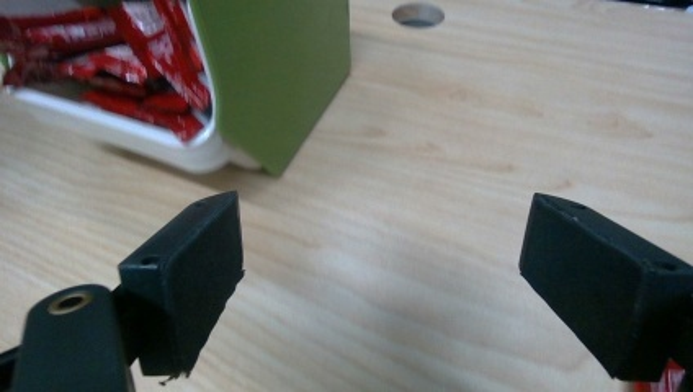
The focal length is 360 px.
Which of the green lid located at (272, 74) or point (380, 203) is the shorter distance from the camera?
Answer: the green lid located at (272, 74)
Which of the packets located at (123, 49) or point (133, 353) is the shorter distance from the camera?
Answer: point (133, 353)
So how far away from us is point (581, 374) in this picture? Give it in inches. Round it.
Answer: 6 inches
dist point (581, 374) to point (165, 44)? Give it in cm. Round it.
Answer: 24 centimetres
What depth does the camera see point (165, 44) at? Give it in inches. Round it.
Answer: 6 inches
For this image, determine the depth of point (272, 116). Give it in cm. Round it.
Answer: 19 centimetres
